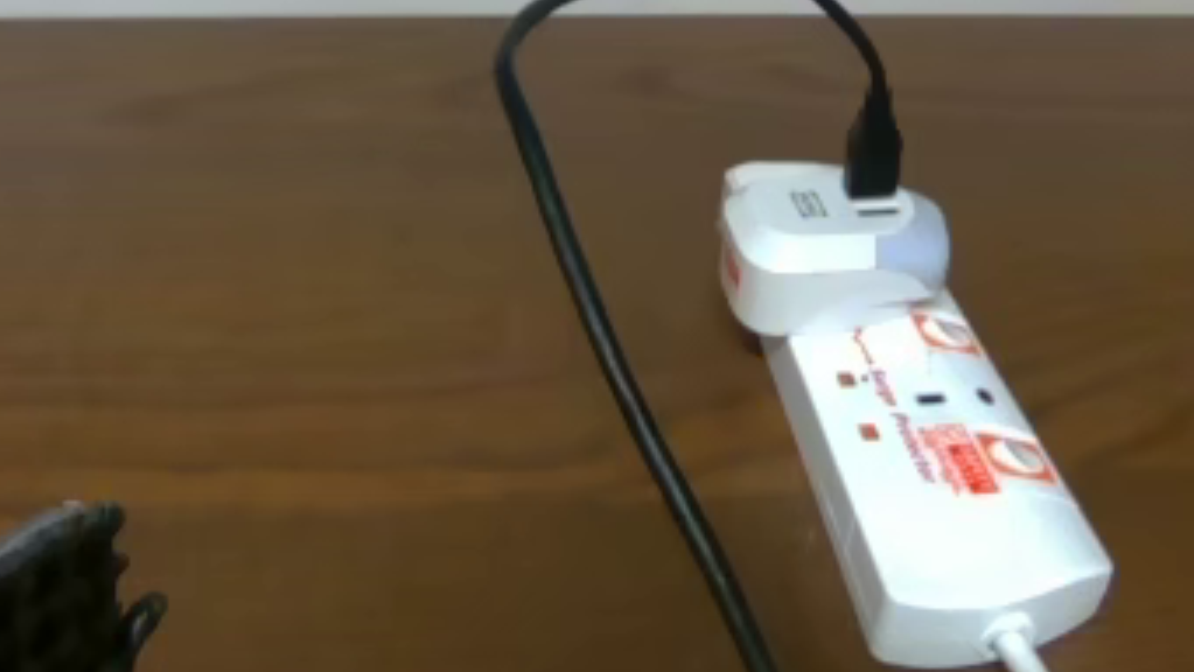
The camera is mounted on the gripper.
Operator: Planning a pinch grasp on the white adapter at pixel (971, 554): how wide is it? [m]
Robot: 0.060 m
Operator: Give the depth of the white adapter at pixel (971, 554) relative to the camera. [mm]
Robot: 280 mm
